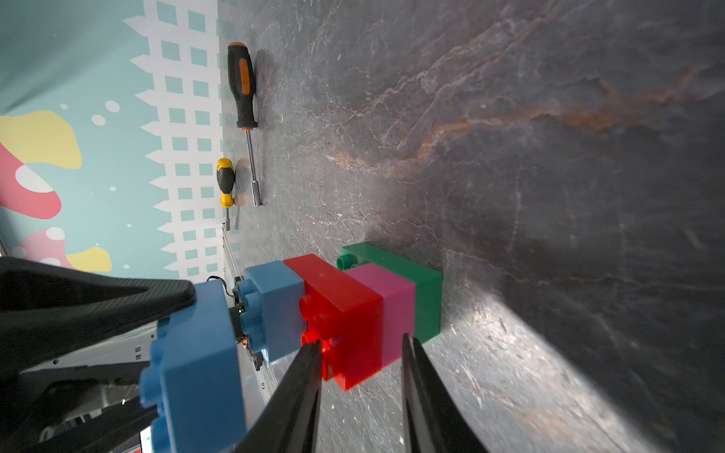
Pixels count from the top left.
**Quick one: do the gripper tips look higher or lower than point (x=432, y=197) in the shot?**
Lower.

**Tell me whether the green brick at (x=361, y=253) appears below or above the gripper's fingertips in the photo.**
Above.

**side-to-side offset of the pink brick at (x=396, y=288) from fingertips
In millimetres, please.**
Right 12 mm.

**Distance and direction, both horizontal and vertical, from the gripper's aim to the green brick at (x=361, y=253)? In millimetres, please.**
Left 3 mm, up 2 mm.

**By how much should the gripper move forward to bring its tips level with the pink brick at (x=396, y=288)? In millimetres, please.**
Approx. 24 mm.

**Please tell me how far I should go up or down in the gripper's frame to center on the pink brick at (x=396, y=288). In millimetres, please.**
Up 14 mm.

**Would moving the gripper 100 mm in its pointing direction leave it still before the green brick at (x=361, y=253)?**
No.

